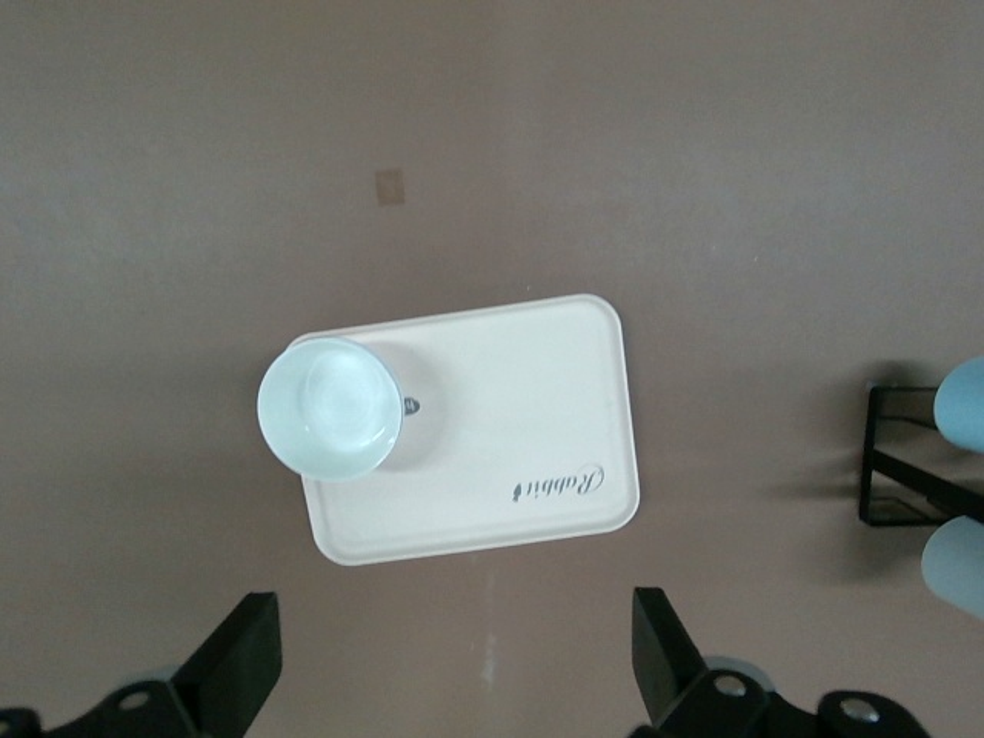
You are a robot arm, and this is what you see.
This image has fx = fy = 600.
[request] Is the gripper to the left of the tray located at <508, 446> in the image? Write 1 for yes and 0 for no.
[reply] 1
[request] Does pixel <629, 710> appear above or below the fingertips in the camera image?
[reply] Pixel <629, 710> appears below the fingertips in the camera image.
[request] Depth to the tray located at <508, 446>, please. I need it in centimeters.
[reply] 54.7 centimetres, roughly.
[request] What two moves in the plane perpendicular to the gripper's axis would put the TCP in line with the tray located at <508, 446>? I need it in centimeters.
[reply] Shift 2.0 centimetres to the right and 3.6 centimetres down.
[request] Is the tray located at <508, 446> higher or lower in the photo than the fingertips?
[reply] In the photo, the tray located at <508, 446> appears higher than the fingertips.
